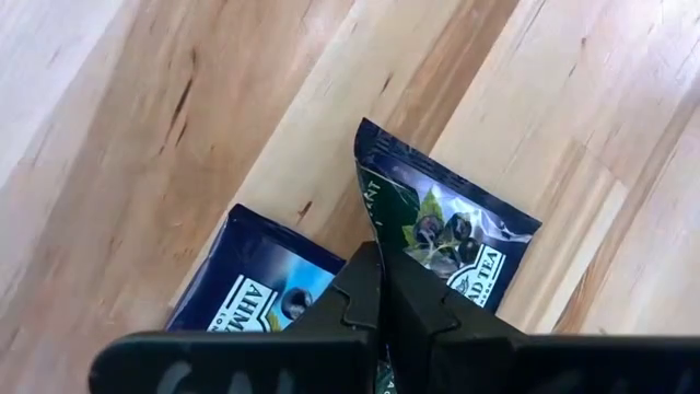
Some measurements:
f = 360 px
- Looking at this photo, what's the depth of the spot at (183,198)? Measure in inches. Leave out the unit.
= 3.5
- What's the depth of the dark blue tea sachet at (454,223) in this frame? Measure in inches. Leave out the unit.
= 4.3
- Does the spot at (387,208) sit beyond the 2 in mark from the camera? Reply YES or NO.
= YES.
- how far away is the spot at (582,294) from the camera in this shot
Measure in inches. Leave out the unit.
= 5.5
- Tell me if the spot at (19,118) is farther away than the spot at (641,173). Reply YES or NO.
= NO.
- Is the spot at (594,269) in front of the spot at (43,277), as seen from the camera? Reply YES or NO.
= NO.
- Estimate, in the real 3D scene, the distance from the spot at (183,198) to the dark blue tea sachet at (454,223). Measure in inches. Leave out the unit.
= 3.1
